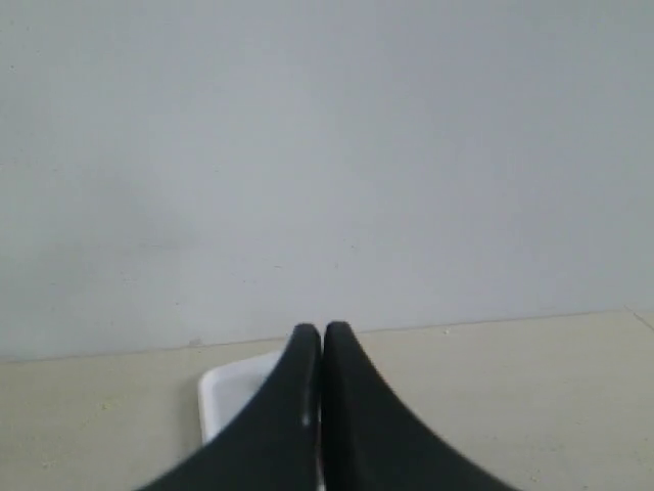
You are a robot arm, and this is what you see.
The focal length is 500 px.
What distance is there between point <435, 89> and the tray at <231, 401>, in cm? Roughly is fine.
around 42 centimetres
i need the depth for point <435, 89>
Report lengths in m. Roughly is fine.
around 0.57 metres
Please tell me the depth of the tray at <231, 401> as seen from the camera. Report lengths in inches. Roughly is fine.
around 23 inches
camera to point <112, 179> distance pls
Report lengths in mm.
around 614 millimetres
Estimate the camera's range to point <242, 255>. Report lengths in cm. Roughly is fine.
around 65 centimetres
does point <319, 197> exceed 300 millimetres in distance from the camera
yes
